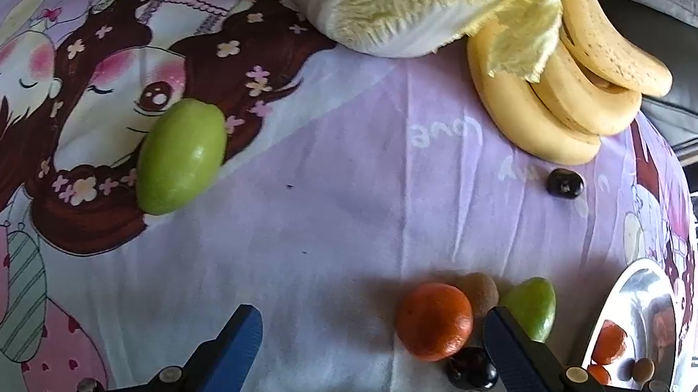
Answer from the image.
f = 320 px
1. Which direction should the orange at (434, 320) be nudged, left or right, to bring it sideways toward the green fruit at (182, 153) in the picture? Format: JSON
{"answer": "left"}
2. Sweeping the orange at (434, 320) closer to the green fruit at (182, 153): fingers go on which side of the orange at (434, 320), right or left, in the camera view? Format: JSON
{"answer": "right"}
